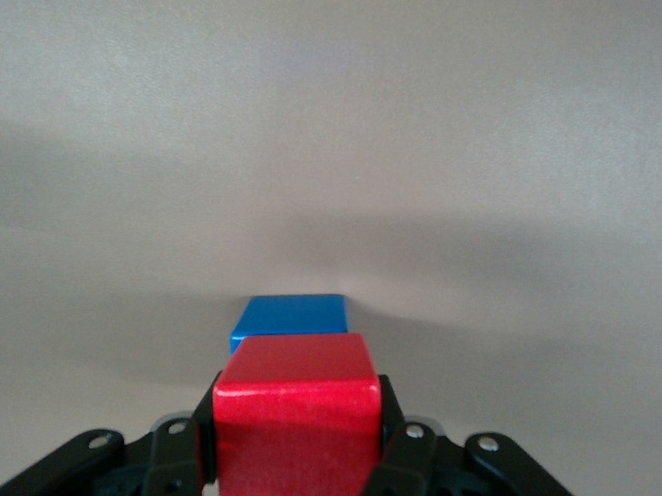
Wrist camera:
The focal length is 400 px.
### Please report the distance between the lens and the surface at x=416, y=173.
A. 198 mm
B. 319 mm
A

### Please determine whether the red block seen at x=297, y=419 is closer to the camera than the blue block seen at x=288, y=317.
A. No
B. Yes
B

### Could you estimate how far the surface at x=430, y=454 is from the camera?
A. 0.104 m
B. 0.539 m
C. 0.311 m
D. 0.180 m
A

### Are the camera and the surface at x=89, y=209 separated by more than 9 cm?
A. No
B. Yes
B

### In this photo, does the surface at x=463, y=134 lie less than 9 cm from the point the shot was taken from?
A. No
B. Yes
A

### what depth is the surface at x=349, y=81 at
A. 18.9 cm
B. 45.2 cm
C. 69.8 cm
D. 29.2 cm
A

